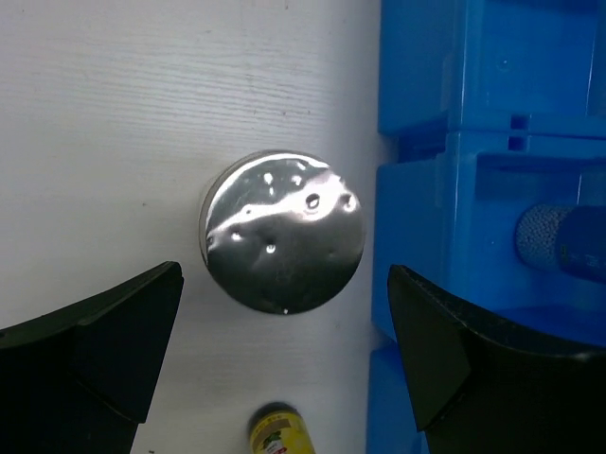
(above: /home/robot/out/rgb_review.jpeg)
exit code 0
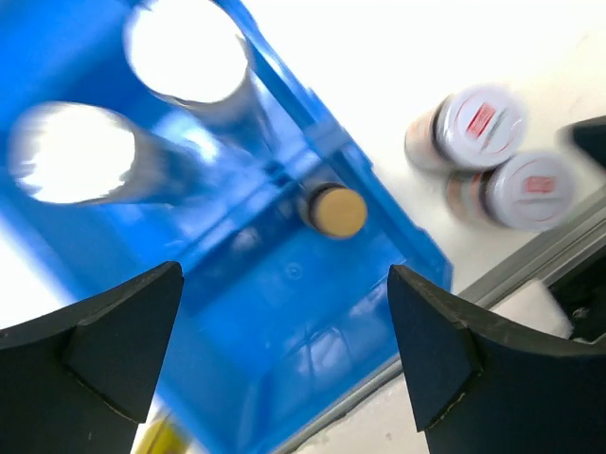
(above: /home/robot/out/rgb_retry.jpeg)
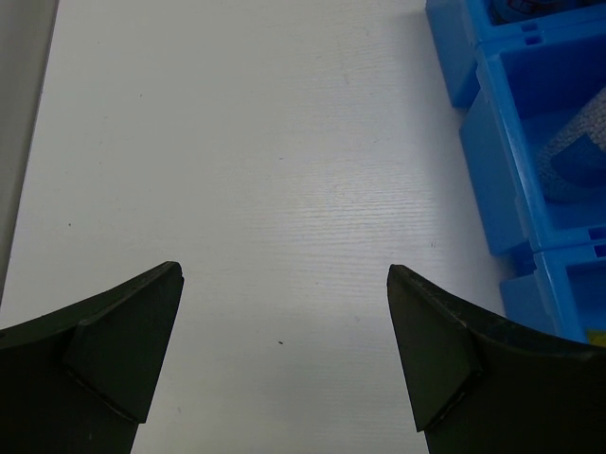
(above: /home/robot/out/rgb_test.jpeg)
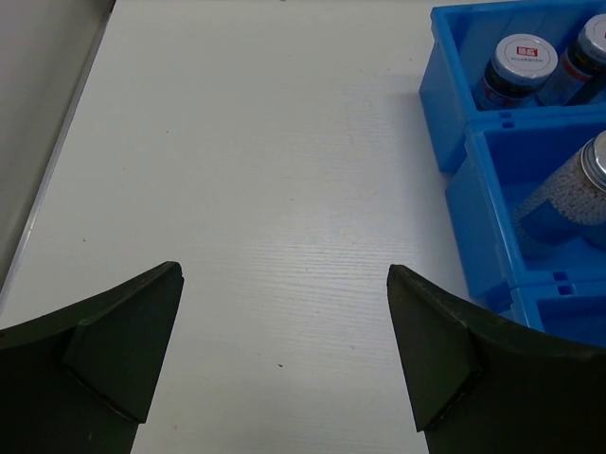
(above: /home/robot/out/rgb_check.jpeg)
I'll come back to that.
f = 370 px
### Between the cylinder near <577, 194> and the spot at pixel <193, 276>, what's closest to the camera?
The cylinder near <577, 194>.

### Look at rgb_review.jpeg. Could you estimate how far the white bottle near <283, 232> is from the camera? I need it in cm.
12.7 centimetres.

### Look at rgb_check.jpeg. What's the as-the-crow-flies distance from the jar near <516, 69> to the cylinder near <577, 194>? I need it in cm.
15.5 centimetres.

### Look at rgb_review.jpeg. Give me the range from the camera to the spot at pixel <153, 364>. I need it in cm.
12.4 centimetres.

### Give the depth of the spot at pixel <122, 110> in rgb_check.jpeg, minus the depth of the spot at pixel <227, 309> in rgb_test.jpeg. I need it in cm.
13.7 centimetres.

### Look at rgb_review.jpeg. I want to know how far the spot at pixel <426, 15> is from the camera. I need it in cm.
21.1 centimetres.

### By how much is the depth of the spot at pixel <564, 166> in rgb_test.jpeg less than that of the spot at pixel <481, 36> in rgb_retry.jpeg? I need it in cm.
8.0 centimetres.

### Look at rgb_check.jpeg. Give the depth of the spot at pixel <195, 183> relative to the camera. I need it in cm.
45.0 centimetres.

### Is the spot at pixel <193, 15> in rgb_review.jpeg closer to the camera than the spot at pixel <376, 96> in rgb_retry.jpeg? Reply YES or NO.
YES.

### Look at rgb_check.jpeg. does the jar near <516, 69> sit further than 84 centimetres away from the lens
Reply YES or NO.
NO.

